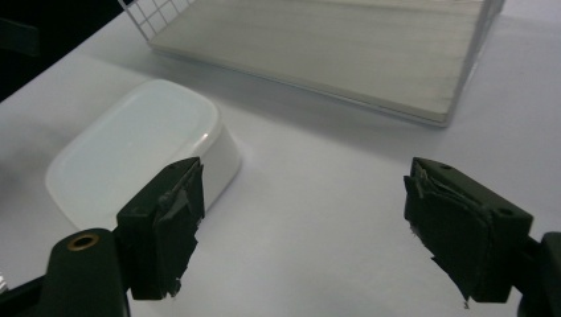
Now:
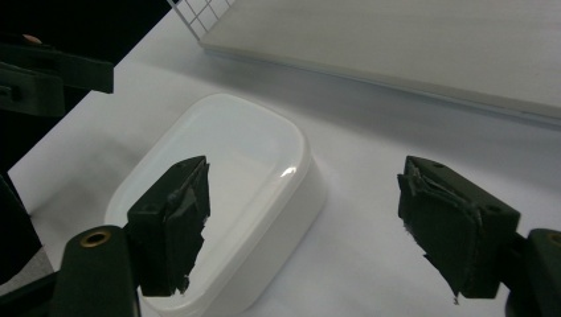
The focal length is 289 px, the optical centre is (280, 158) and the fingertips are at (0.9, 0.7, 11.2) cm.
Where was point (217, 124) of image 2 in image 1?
[151, 103]
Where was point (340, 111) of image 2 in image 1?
[259, 104]
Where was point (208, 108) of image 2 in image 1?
[146, 91]
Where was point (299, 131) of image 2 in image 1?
[214, 107]
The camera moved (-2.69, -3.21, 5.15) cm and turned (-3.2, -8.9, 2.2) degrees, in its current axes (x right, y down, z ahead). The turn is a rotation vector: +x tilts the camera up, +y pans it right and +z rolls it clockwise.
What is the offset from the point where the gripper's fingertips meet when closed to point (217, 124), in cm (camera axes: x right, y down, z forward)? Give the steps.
Match in image 1: (151, 103)
Lens distortion: small
With the camera's turn undone = (151, 103) rotated by (3.2, 8.9, -2.2) degrees = (198, 94)
Shift in y = 94 - 124 = -30 px
Pixels from centre = 94 - 158 = -64 px
Depth = (focal length · move down - pixels from centre · move ahead) / shift = (289 · (-3.21) - (-64) · 5.15) / (-30) = (-927.69 - (-329.6)) / (-30) = -598.09 / (-30) = 19.9 cm
Right of the camera = (x - centre x) · depth / focal length = (217 - 280) · 19.9 / 289 = -4.3 cm
Down from the camera = (y - centre y) · depth / focal length = (124 - 158) · 19.9 / 289 = -2.3 cm
From the fingertips = (right, down, depth) - fingertips = (-4.3, -2.3, 19.9) - (0.9, 0.7, 11.2) = (-5.2, -3.0, 8.7) cm
Would the fingertips close on that exact spot? no
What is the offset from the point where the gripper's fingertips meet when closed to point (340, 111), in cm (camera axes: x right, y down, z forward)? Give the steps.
Match in image 1: (259, 104)
Lens distortion: small
With the camera's turn undone = (259, 104) rotated by (3.2, 8.9, -2.2) degrees = (302, 87)
Shift in x = 302 - 340 = -38 px
Pixels from centre = 302 - 280 = 22 px
Depth = (focal length · move right - pixels from centre · move ahead) / shift = (289 · (-2.69) - 22 · 5.15) / (-38) = (-777.41 - 113.3) / (-38) = -890.71 / (-38) = 23.4 cm
Right of the camera = (x - centre x) · depth / focal length = (340 - 280) · 23.4 / 289 = 4.9 cm
Down from the camera = (y - centre y) · depth / focal length = (111 - 158) · 23.4 / 289 = -3.8 cm
From the fingertips = (right, down, depth) - fingertips = (4.9, -3.8, 23.4) - (0.9, 0.7, 11.2) = (4.0, -4.5, 12.2) cm
Would the fingertips close on that exact spot? no
